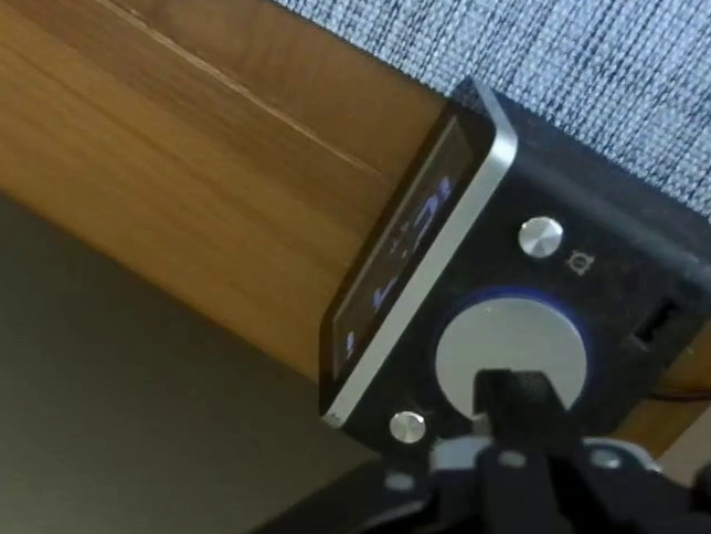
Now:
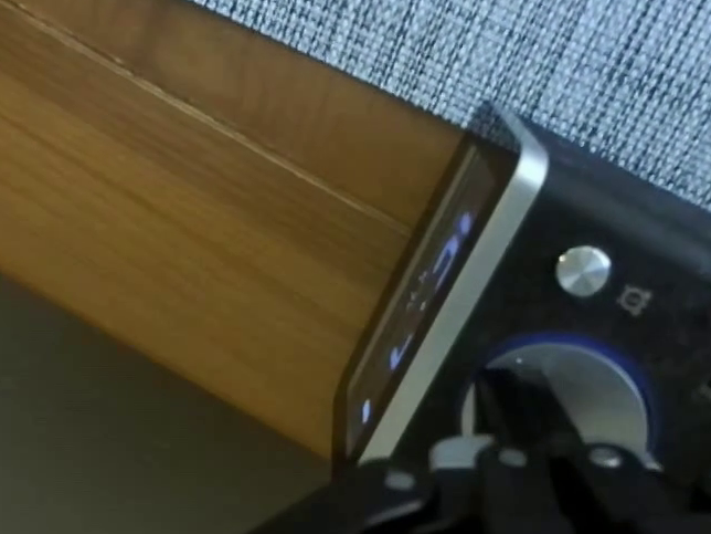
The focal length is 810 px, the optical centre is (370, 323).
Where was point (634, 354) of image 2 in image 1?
[577, 307]
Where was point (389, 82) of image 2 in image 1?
[382, 51]
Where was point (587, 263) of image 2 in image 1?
[544, 231]
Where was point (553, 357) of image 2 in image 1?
[515, 308]
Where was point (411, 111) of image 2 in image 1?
[400, 78]
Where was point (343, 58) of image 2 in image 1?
[342, 26]
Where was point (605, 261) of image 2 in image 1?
[558, 230]
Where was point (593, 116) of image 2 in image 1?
[560, 94]
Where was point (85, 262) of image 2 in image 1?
[96, 195]
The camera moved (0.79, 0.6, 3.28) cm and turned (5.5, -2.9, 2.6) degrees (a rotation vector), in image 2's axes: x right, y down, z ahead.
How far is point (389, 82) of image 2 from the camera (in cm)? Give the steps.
In image 1: (382, 51)
Lens distortion: small
Without the rotation = (382, 51) rotated by (-5.5, 2.9, -2.6) degrees = (412, 134)
Shift in y = 134 - 82 = 52 px
Pixels from centre = 134 - 323 = -189 px
Depth = (focal length * move down - pixels from centre * move ahead) / shift = (810 * 0.6 - (-189) * 3.28) / 52 = (486 - (-619.92)) / 52 = 1105.92 / 52 = 21.3 cm
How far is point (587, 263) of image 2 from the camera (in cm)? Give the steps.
In image 1: (544, 231)
Lens distortion: small
Without the rotation = (544, 231) rotated by (-5.5, 2.9, -2.6) degrees = (583, 300)
Shift in y = 300 - 263 = 37 px
Pixels from centre = 300 - 323 = -23 px
Depth = (focal length * move down - pixels from centre * move ahead) / shift = (810 * 0.6 - (-23) * 3.28) / 37 = (486 - (-75.44)) / 37 = 561.44 / 37 = 15.2 cm
